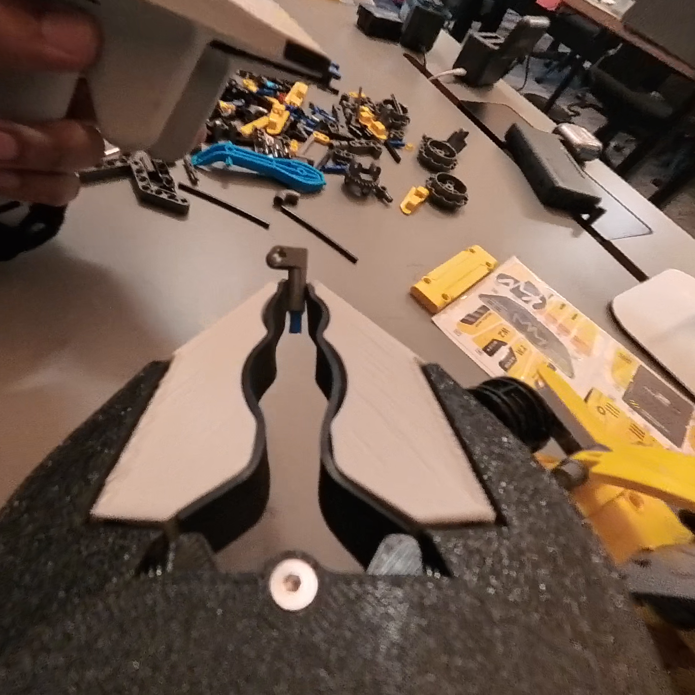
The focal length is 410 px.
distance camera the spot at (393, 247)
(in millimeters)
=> Approx. 301 mm.
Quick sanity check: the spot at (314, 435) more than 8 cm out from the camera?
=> Yes.
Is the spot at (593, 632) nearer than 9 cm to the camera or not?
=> Yes.
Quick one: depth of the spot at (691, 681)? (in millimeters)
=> Approx. 111 mm.
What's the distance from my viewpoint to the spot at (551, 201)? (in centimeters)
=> Approx. 42.3 cm.
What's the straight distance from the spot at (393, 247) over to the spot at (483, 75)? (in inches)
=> Approx. 16.4 in.
